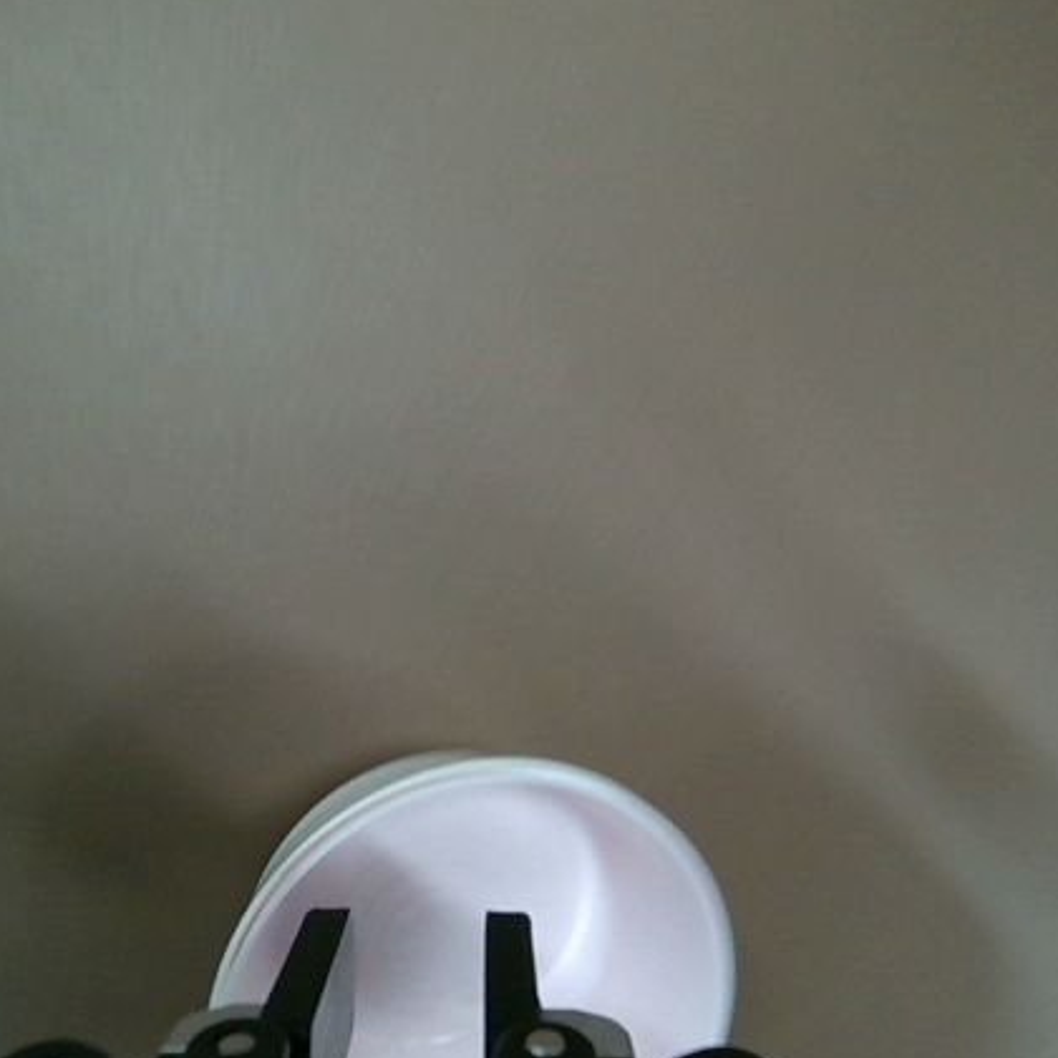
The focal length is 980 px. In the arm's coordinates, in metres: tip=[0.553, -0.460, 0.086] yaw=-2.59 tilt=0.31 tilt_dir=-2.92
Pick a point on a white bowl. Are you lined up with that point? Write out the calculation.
White bowl: pixel (429, 842)
Where the gripper would land: (345, 806)
Gap right in the picture ≈ 0.018 m
Gap up in the picture ≈ -0.009 m
Picture right, in the arm's axes = (cos(yaw), sin(yaw)) = (cos(-2.59), sin(-2.59)) = (-0.852, -0.524)
Picture up, in the arm's axes = (-sin(yaw), cos(yaw)) = (0.524, -0.852)
Move = gap right × picture right + gap up × picture up = 0.018 × (-0.852, -0.524) + (-0.009) × (0.524, -0.852) = (-0.020, -0.002) m
New position = tip + move = (0.553, -0.460) + (-0.020, -0.002) = (0.533, -0.462) m
Distance to move = √((-0.020)² + (-0.002)²) = 0.02010 m
Lined up (within 0.02 m)? 0.02010 ≥ 0.02, so no
